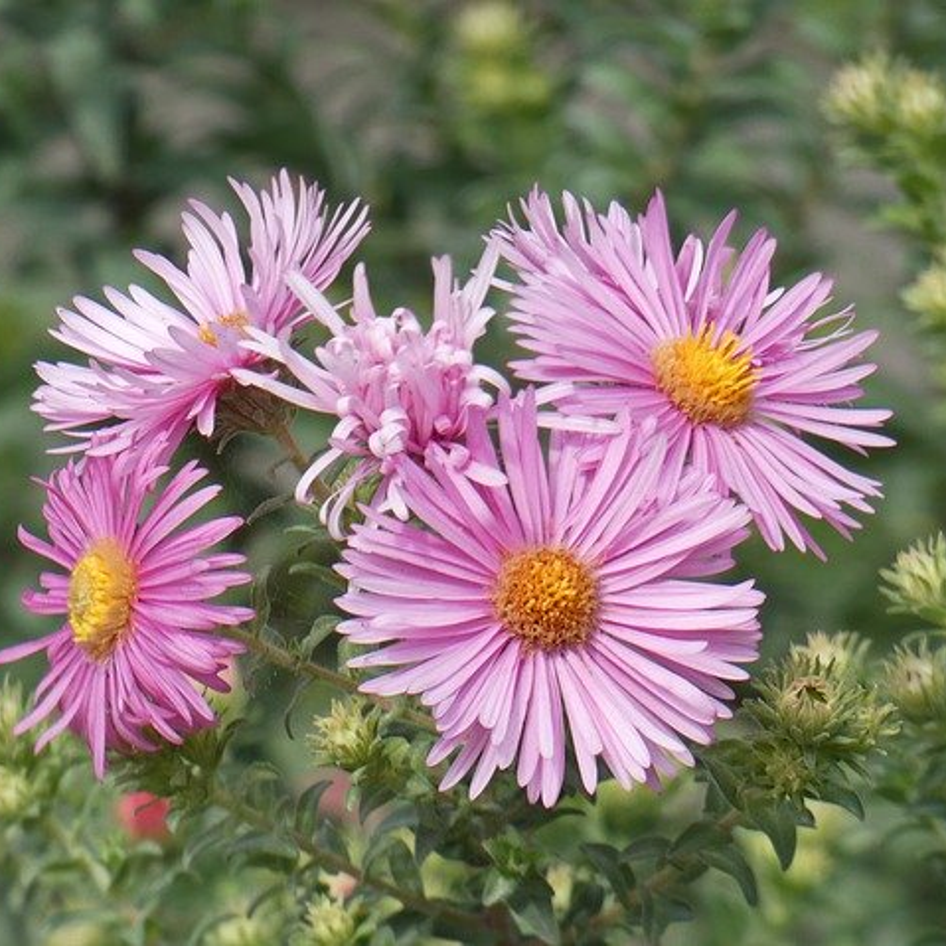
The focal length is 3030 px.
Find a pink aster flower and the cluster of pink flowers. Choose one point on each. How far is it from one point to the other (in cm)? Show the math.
Pink aster flower: at (555, 605), depth ~ 28.1 cm
Cluster of pink flowers: at (453, 482), depth ~ 27.7 cm
Gap in the image plane ~ 1.5 cm
Depth gap = 28.1 - 27.7 = 0.4 cm
Distance = sqrt(gap in the image plane**2 + depth gap**2) = sqrt(1.5**2 + 0.4**2) = 1.6 cm
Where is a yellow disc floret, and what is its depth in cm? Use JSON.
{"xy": [101, 597], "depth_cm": 28.6}
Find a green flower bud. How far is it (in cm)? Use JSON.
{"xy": [818, 708], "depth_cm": 28.6}
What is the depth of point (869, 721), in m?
0.293
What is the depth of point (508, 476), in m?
0.280
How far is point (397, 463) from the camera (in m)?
0.277
